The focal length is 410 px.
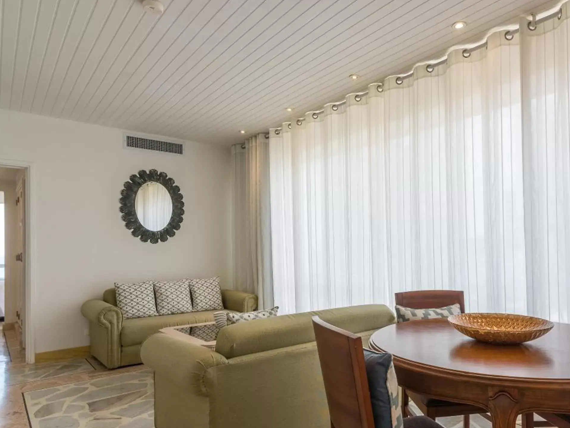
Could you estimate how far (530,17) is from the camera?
2.52 m

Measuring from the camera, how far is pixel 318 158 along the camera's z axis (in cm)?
444

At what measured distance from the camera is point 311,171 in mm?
4521

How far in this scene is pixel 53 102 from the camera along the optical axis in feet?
14.9

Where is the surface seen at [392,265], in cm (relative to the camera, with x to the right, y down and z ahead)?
(97, 46, 346)

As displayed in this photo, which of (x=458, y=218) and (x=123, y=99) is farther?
(x=123, y=99)

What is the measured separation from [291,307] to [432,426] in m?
3.32

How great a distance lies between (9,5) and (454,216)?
10.2 feet

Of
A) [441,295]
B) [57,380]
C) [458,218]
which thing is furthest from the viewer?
[57,380]

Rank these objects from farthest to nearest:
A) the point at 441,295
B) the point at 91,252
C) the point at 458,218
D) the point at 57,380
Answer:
1. the point at 91,252
2. the point at 57,380
3. the point at 458,218
4. the point at 441,295

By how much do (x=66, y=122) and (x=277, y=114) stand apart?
2423 mm

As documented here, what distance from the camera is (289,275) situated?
4.80 m

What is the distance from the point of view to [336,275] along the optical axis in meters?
4.09

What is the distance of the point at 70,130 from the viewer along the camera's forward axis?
515 cm

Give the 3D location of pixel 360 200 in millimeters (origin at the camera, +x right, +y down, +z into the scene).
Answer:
(751, -125, 3872)

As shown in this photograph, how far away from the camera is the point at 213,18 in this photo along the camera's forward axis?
272cm

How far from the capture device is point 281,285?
4.88 metres

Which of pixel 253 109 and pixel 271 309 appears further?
pixel 253 109

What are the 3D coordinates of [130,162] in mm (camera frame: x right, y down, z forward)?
(-1863, -614, 5469)

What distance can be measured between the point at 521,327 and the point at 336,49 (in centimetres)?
235

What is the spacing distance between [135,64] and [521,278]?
3300mm

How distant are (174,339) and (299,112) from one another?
2.98 meters

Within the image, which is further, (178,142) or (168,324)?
(178,142)
